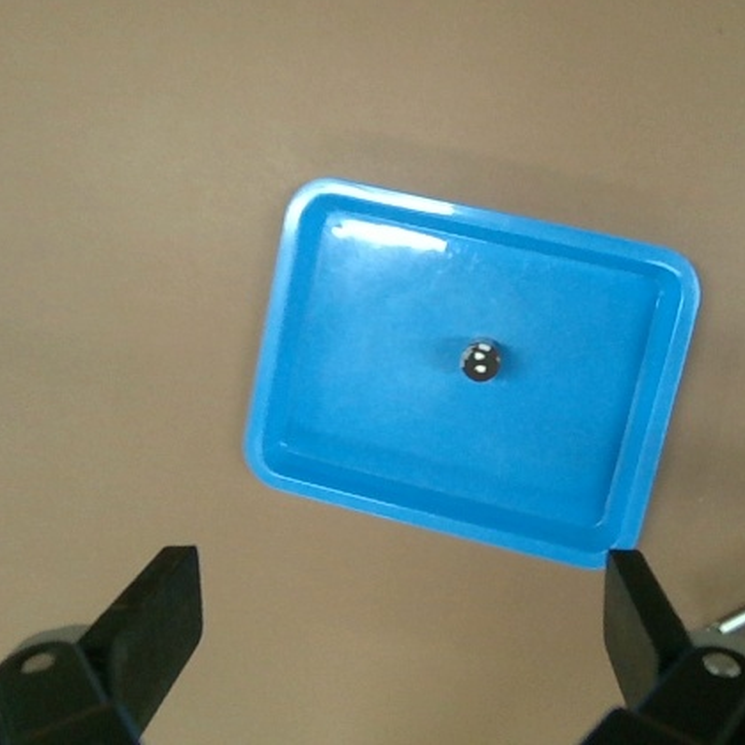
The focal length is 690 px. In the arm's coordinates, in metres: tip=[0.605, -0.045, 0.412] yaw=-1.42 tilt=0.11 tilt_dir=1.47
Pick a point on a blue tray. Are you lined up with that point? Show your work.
Blue tray: pixel (382, 415)
Going straight down, the gripper lands at: (482, 376)
Offset right in the picture ~ -0.089 m
Offset up in the picture ~ -0.040 m
Picture right, in the arm's axes = (cos(yaw), sin(yaw)) = (cos(-1.42), sin(-1.42)) = (0.150, -0.989)
Picture up, in the arm's axes = (-sin(yaw), cos(yaw)) = (0.989, 0.150)
Move = offset right * picture right + offset up * picture up = -0.089 * (0.150, -0.989) + (-0.040) * (0.989, 0.150) = (-0.053, 0.082) m
Goal = tip + move = (0.605, -0.045) + (-0.053, 0.082) = (0.552, 0.037) m
Length of the move = sqrt((-0.053)**2 + 0.082**2) = 0.098 m
Lined up (within 0.02 m)? 0.098 >= 0.02, so no
